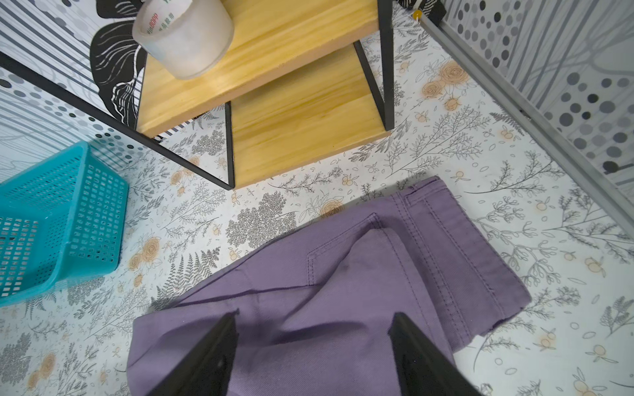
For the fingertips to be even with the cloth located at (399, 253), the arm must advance thirteen centimetres.
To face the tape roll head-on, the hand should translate thirteen centimetres left and thirteen centimetres up.
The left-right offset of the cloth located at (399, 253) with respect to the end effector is nine centimetres right.
